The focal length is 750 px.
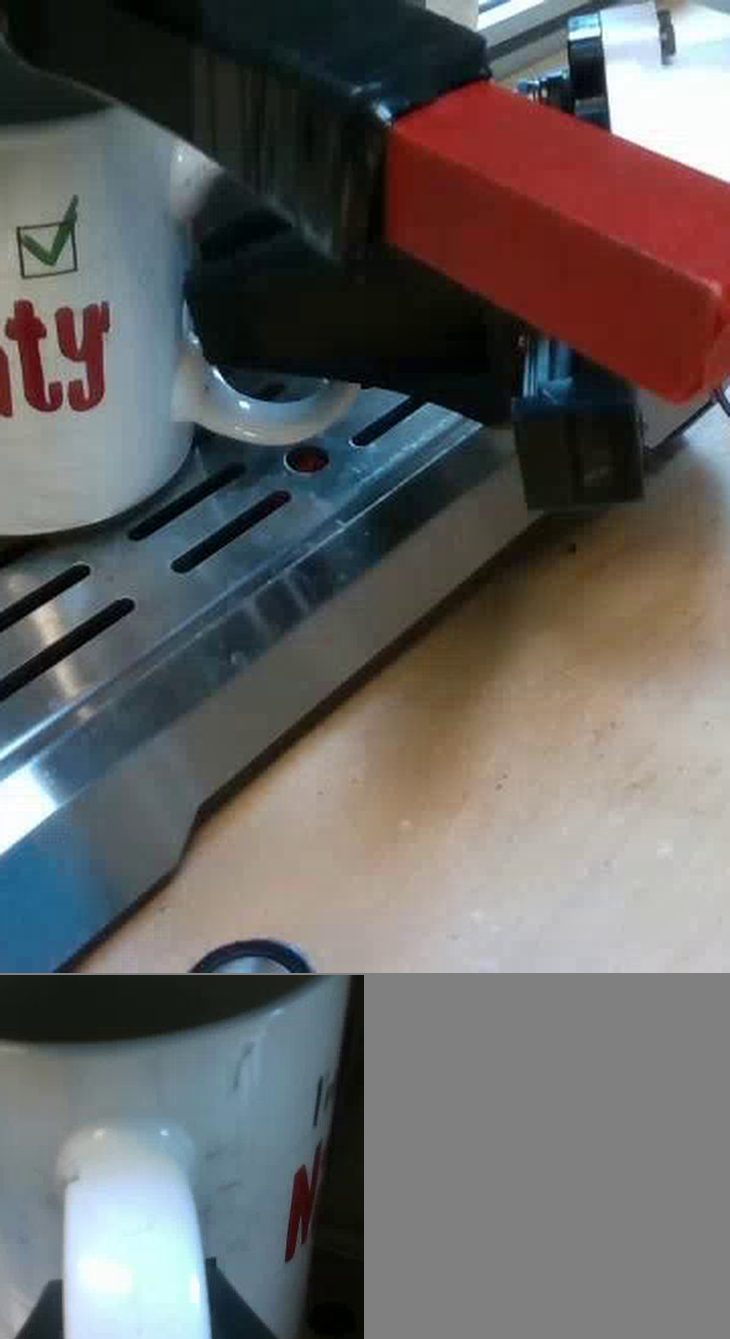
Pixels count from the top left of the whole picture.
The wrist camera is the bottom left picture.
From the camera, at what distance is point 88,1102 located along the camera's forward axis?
10.3 centimetres

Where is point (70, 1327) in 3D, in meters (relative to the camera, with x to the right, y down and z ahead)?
(-0.013, 0.020, 0.086)

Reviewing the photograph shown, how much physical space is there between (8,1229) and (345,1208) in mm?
99

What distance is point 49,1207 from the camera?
11.3cm

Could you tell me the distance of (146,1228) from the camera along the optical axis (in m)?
0.091

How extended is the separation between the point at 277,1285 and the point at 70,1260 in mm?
64

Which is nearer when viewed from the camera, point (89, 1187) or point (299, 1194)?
point (89, 1187)

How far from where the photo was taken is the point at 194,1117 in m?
0.107

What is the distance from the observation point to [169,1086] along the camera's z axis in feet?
0.339

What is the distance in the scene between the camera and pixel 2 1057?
95mm

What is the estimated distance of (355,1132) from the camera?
6.91 inches

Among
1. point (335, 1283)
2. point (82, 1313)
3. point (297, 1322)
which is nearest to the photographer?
point (82, 1313)

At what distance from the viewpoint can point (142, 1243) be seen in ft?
0.294

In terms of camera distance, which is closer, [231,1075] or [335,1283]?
[231,1075]

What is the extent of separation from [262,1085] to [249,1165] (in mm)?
14

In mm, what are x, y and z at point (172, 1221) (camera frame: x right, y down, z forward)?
(-1, 8, 93)
